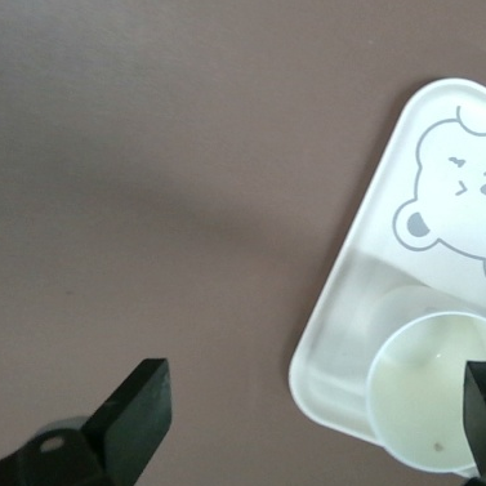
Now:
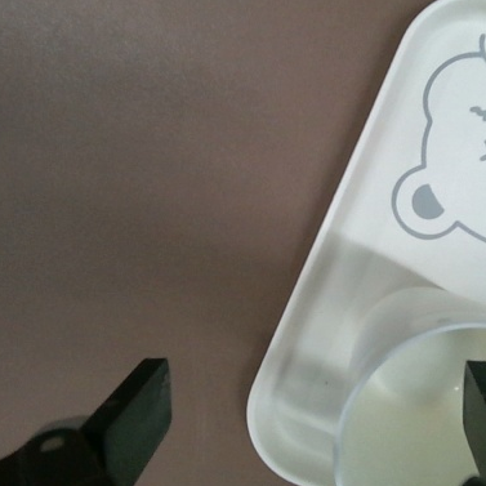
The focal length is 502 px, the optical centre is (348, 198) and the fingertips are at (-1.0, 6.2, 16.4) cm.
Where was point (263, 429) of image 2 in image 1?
[301, 387]
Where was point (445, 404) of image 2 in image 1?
[431, 367]
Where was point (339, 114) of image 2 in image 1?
[356, 161]
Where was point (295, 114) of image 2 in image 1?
[324, 161]
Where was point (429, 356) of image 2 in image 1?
[419, 333]
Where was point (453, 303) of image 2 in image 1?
[435, 297]
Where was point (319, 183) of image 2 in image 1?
[340, 210]
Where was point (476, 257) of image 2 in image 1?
[452, 263]
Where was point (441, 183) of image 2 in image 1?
[428, 211]
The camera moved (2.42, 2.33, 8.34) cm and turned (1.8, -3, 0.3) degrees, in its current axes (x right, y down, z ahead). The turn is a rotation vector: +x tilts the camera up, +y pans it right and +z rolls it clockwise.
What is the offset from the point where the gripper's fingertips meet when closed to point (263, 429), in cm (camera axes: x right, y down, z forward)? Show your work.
In image 1: (301, 387)
Lens distortion: small
Without the rotation = (301, 387) rotated by (-1.8, 3, -0.3) degrees = (328, 405)
Parallax in x = 328 - 263 = 65 px
Pixels from centre = 328 - 348 = -20 px
Depth = (focal length · move right - pixels from centre · move ahead) / parallax = (502 · 2.42 - (-20) · 8.34) / 65 = (1214.84 - (-166.8)) / 65 = 1381.64 / 65 = 21.3 cm
Right of the camera = (x - centre x) · depth / focal length = (263 - 348) · 21.3 / 502 = -3.6 cm
Down from the camera = (y - centre y) · depth / focal length = (429 - 198) · 21.3 / 502 = 9.8 cm
From the fingertips = (right, down, depth) - fingertips = (-3.6, 9.8, 21.3) - (-1.0, 6.2, 16.4) = (-2.6, 3.6, 4.9) cm
If I closed now, would that point be between the fingertips? no
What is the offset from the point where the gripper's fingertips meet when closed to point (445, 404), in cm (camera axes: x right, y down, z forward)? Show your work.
In image 1: (431, 367)
Lens distortion: small
Without the rotation = (431, 367) rotated by (-1.8, 3, -0.3) degrees = (460, 386)
Parallax in y = 386 - 404 = -18 px
Pixels from centre = 386 - 198 = 188 px
Depth = (focal length · move down - pixels from centre · move ahead) / parallax = (502 · 2.33 - 188 · 8.34) / (-18) = (1169.66 - 1567.92) / (-18) = -398.26 / (-18) = 22.1 cm
Right of the camera = (x - centre x) · depth / focal length = (445 - 348) · 22.1 / 502 = 4.3 cm
Down from the camera = (y - centre y) · depth / focal length = (404 - 198) · 22.1 / 502 = 9.1 cm
From the fingertips = (right, down, depth) - fingertips = (4.3, 9.1, 22.1) - (-1.0, 6.2, 16.4) = (5.3, 2.9, 5.7) cm
If I closed now, would that point be between the fingertips? no
